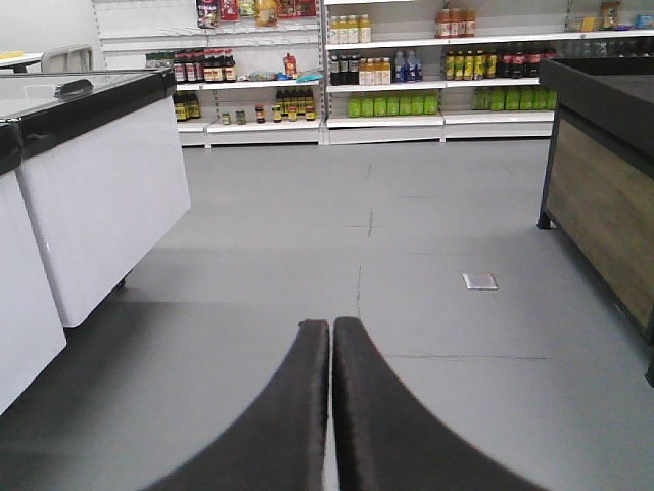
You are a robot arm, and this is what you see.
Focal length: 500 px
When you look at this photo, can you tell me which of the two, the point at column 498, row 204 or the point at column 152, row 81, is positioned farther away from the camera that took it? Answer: The point at column 498, row 204.
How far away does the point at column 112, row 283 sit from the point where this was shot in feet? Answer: 4.6 ft.
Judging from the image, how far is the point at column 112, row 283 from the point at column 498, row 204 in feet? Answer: 6.6 ft.
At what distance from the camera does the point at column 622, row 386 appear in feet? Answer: 4.7 ft.
